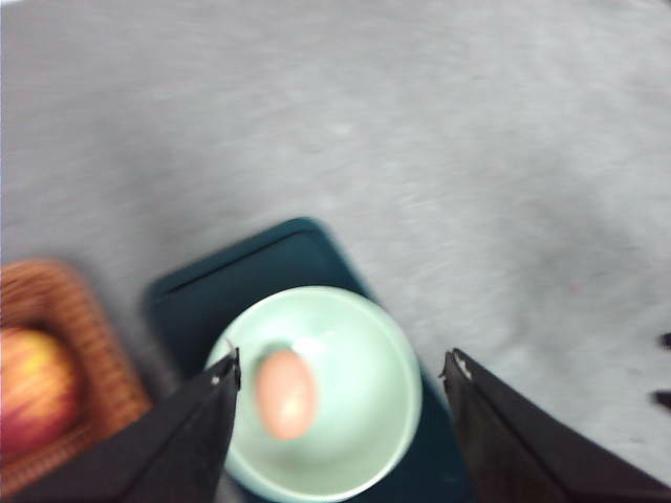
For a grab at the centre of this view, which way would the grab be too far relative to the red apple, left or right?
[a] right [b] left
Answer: a
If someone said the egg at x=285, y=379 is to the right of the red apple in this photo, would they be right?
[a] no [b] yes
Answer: b
